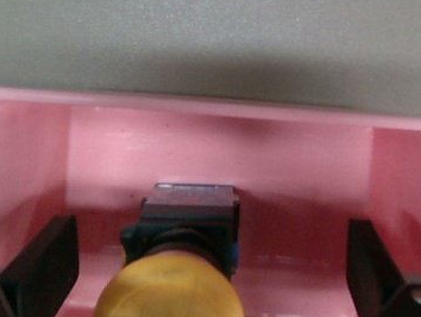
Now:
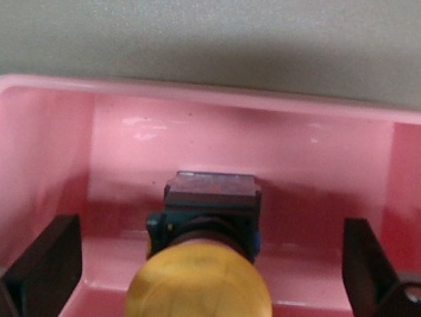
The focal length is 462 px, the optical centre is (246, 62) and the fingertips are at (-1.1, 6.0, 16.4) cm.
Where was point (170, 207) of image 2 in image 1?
[145, 220]
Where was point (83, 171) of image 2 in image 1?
[59, 183]
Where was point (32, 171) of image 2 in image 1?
[2, 184]
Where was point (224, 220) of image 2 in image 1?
[200, 231]
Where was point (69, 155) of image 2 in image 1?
[43, 168]
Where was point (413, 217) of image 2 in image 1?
[395, 222]
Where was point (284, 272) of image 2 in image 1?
[266, 284]
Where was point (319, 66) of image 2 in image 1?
[296, 74]
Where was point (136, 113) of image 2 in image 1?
[112, 125]
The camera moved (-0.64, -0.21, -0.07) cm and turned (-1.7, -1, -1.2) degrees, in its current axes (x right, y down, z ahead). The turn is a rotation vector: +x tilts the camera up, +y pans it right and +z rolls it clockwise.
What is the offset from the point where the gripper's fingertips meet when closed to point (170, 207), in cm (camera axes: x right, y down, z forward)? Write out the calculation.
In image 1: (145, 220)
Lens distortion: small
Corrected for the turn = (145, 220) rotated by (1.7, 1, 1.2) degrees = (151, 202)
Shift in x = 151 - 170 = -19 px
Pixels from centre = 151 - 246 = -95 px
Depth = (focal length · move right - pixels from centre · move ahead) / shift = (462 · (-0.64) - (-95) · (-0.07)) / (-19) = (-295.68 - 6.65) / (-19) = -302.33 / (-19) = 15.9 cm
Right of the camera = (x - centre x) · depth / focal length = (170 - 246) · 15.9 / 462 = -2.6 cm
Down from the camera = (y - centre y) · depth / focal length = (207 - 62) · 15.9 / 462 = 5.0 cm
Offset = (right, down, depth) - fingertips = (-2.6, 5.0, 15.9) - (-1.1, 6.0, 16.4) = (-1.5, -1.0, -0.5) cm
Would closing now pinch that exact spot? maybe
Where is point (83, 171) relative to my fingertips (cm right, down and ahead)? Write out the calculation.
In image 1: (59, 183)
Lens distortion: small
Corrected for the turn = (59, 183) rotated by (1.7, 1, 1.2) degrees = (67, 164)
Shift in x = 67 - 83 = -16 px
Pixels from centre = 67 - 246 = -179 px
Depth = (focal length · move right - pixels from centre · move ahead) / shift = (462 · (-0.64) - (-179) · (-0.07)) / (-16) = (-295.68 - 12.53) / (-16) = -308.21 / (-16) = 19.3 cm
Right of the camera = (x - centre x) · depth / focal length = (83 - 246) · 19.3 / 462 = -6.8 cm
Down from the camera = (y - centre y) · depth / focal length = (171 - 62) · 19.3 / 462 = 4.6 cm
Offset = (right, down, depth) - fingertips = (-6.8, 4.6, 19.3) - (-1.1, 6.0, 16.4) = (-5.7, -1.4, 2.9) cm
Would closing now pinch that exact spot? no
